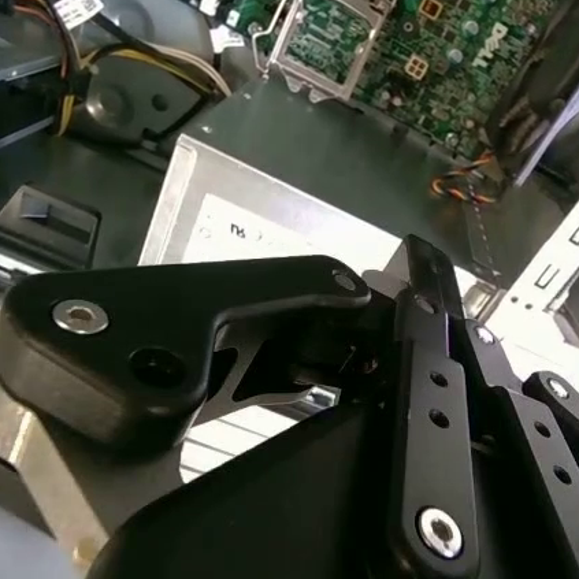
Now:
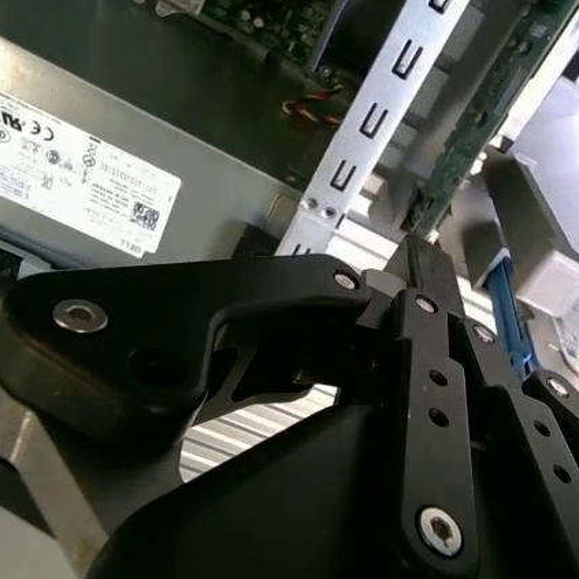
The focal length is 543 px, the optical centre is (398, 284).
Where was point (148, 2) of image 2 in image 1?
[302, 90]
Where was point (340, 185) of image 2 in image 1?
[542, 284]
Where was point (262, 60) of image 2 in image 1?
[388, 132]
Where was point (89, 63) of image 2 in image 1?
[302, 174]
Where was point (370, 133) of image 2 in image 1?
[577, 242]
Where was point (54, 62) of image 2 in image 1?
[283, 180]
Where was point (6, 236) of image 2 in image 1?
hidden
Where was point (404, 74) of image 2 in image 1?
out of view
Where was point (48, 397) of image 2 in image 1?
on the gripper
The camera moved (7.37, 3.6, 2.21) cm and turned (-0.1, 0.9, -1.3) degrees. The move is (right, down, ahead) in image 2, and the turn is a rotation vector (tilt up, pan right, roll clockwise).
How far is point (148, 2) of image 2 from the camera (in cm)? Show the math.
Same point in image 1: (302, 90)
Lens distortion: small
Without the rotation = (302, 90) rotated by (0.1, -0.9, 1.3) degrees = (298, 86)
Parallax in x = 298 - 148 = 150 px
Pixels from centre = 298 - 398 = -100 px
Depth = (focal length * move right - pixels from centre * move ahead) / parallax = (543 * 7.37 - (-100) * 2.21) / 150 = (4001.91 - (-221)) / 150 = 4222.91 / 150 = 28.2 cm
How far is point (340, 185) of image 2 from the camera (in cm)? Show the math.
Same point in image 1: (542, 284)
Lens distortion: small
Without the rotation = (542, 284) rotated by (0.1, -0.9, 1.3) degrees = (533, 286)
Parallax in x = 533 - 340 = 193 px
Pixels from centre = 533 - 398 = 135 px
Depth = (focal length * move right - pixels from centre * move ahead) / parallax = (543 * 7.37 - 135 * 2.21) / 193 = (4001.91 - 298.35) / 193 = 3703.56 / 193 = 19.2 cm
